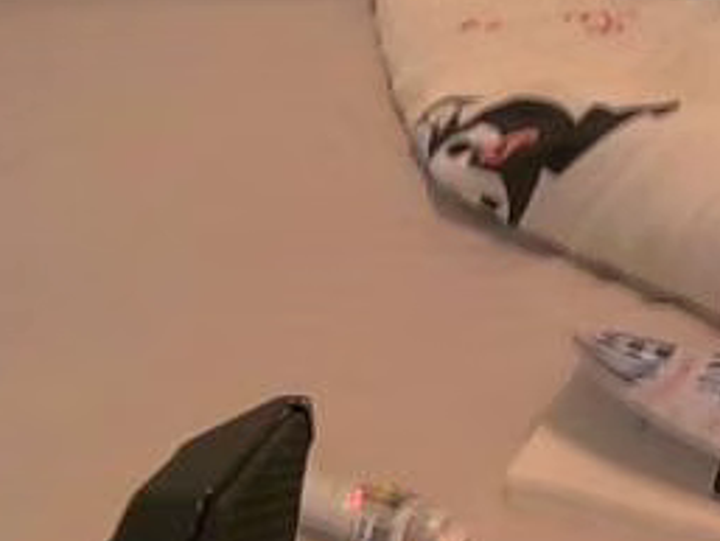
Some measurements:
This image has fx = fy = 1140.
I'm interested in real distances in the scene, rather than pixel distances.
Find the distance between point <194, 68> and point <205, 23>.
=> 97 millimetres
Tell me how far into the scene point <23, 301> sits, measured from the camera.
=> 686 millimetres
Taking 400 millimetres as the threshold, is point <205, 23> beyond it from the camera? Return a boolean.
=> true
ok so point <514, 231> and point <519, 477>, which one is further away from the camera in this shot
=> point <514, 231>
